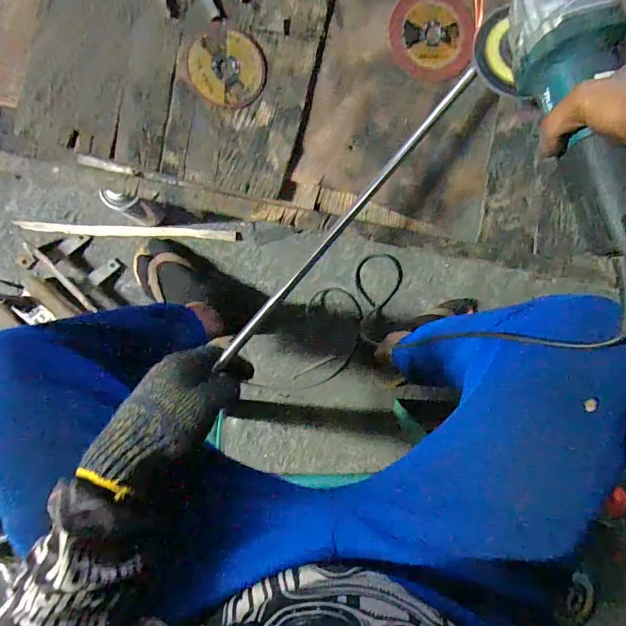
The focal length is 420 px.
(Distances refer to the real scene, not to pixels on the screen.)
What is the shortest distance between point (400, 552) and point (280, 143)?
0.41m

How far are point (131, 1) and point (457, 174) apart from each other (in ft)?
1.15

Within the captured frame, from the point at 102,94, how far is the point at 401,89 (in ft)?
0.95

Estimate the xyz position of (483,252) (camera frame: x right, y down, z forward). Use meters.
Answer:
(0.187, -0.066, 0.463)

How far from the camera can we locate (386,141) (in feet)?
1.45

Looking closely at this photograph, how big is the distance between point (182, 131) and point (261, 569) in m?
0.41

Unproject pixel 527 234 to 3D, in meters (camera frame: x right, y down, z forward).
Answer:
(0.235, -0.086, 0.462)

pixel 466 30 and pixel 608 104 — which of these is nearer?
pixel 608 104

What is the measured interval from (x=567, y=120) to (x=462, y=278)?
1.819 feet

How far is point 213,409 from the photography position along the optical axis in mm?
369

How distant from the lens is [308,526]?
1.275 feet

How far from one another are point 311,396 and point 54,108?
2.104 feet

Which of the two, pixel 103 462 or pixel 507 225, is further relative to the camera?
pixel 507 225

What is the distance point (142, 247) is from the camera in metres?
0.79

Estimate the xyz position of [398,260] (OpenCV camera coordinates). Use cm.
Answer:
(17.2, -10.6, 84.5)

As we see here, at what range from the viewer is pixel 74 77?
1.228ft

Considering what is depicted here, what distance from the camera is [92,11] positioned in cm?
37.2

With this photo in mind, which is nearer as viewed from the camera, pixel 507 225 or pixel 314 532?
pixel 314 532

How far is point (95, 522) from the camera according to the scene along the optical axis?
0.30 m

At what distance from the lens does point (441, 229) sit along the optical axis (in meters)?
0.46

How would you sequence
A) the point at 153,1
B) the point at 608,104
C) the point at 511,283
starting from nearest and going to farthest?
1. the point at 608,104
2. the point at 153,1
3. the point at 511,283

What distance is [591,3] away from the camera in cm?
32.0

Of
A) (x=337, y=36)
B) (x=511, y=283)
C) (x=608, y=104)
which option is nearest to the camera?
(x=608, y=104)
